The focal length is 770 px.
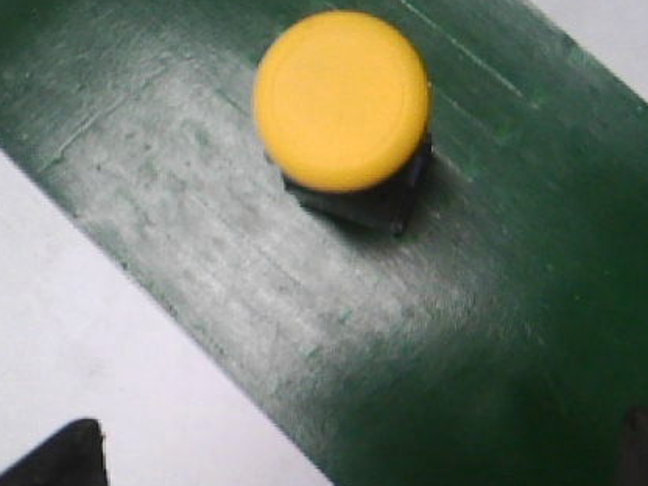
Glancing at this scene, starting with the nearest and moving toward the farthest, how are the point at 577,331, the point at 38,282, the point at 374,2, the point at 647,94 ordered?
the point at 577,331 < the point at 374,2 < the point at 647,94 < the point at 38,282

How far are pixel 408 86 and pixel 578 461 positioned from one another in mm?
126

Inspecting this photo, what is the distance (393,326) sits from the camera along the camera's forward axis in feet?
0.755

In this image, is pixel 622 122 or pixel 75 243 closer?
pixel 622 122

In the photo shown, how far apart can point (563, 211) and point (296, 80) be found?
10.6 centimetres

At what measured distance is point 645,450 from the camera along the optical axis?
0.102 m

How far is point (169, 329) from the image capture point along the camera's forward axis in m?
0.309

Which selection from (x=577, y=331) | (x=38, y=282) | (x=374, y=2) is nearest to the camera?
(x=577, y=331)

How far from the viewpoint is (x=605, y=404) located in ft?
0.721

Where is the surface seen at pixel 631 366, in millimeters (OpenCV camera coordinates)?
(90, 36, 220)

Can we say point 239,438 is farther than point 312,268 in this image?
Yes

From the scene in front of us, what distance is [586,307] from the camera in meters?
0.224

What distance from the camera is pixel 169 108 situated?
0.247 meters

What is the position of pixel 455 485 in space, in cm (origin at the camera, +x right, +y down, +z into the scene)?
(3.8, 7.1, 22.2)

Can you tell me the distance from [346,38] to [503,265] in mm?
98

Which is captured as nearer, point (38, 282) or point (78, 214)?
point (78, 214)

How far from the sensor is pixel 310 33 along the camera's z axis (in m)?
0.162

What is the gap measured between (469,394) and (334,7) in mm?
128

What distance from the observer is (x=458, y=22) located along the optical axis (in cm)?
24.0

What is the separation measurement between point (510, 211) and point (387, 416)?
7.2 cm

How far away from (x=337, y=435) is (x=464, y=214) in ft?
0.253

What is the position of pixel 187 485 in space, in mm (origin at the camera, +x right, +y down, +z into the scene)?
(-53, 94, 299)

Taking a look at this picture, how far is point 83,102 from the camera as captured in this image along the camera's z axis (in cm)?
25.1
